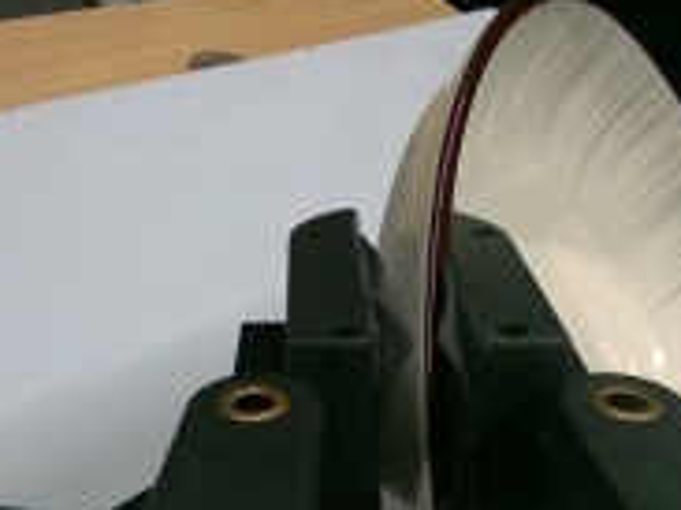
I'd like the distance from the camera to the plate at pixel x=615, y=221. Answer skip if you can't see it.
202mm

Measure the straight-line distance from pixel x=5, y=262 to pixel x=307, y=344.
272mm

